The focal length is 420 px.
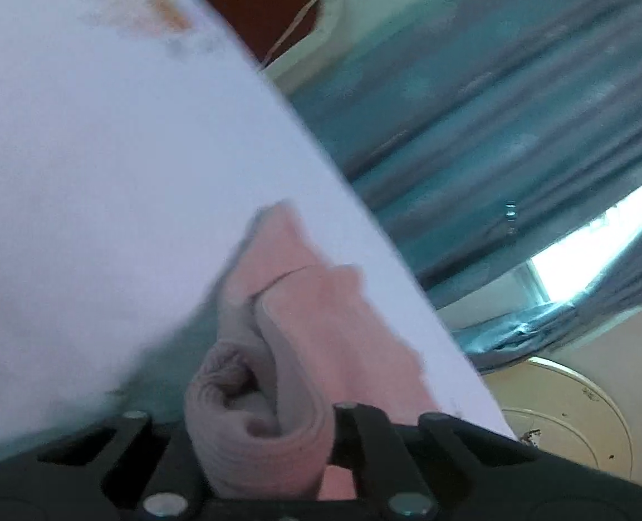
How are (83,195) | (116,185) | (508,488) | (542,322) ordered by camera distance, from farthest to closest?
(542,322) > (116,185) > (83,195) > (508,488)

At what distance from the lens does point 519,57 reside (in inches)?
43.59

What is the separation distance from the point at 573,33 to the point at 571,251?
2.496ft

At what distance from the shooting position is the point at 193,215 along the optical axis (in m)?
0.198

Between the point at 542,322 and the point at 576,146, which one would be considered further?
the point at 542,322

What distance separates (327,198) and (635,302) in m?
1.487

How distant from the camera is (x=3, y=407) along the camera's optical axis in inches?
2.92

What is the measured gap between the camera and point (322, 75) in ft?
4.309

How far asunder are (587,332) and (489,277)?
0.600m

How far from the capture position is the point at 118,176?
162 millimetres

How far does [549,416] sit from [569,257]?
0.691 m

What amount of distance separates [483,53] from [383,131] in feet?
1.399

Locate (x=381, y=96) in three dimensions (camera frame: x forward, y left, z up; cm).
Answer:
(125.7, -20.0, 52.9)

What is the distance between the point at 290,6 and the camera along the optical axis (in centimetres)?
124.4

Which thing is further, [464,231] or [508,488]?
[464,231]

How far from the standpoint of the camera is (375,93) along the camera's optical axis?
49.57 inches

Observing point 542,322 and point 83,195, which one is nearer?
point 83,195

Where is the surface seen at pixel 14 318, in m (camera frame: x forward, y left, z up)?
(0.089, 0.082, -0.015)

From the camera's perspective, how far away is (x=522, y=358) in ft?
4.542

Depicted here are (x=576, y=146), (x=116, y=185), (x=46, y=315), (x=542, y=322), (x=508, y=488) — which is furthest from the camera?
(x=542, y=322)

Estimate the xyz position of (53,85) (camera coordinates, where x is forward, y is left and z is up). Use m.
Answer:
(0.150, 0.121, 0.083)

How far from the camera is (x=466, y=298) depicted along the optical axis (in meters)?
1.458

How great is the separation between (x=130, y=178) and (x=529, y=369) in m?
1.648
